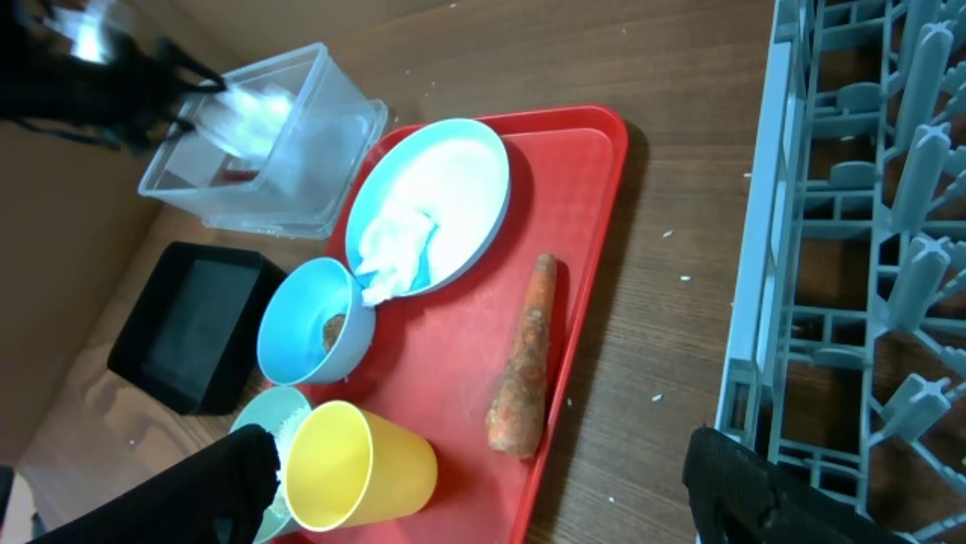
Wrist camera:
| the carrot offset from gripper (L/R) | 2.4 cm to the right. |
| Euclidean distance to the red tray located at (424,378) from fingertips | 30.5 cm. |
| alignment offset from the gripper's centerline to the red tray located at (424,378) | 4.4 cm to the left, then 17.0 cm down. |
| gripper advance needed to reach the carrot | 17.0 cm. |
